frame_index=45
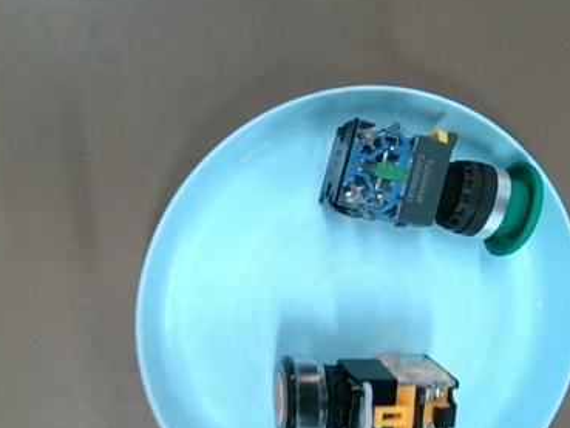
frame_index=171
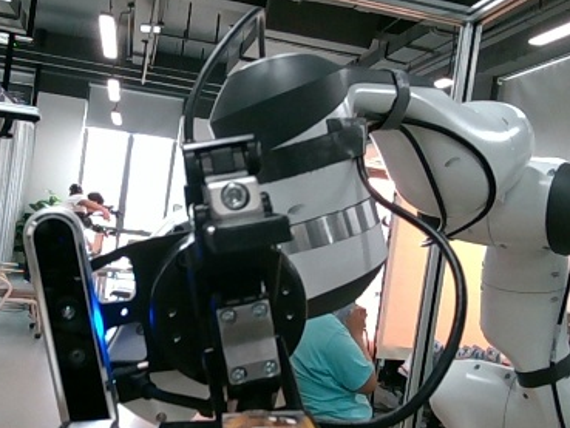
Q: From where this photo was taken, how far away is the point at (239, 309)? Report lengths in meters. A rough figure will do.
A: about 0.22 m
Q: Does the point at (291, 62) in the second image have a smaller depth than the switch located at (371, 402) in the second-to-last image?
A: no
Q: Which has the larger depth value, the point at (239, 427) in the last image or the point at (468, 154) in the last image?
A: the point at (468, 154) in the last image
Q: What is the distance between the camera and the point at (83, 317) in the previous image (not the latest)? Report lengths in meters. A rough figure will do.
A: about 0.24 m
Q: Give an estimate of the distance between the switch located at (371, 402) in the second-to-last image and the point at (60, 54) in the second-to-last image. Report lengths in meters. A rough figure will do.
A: about 0.18 m
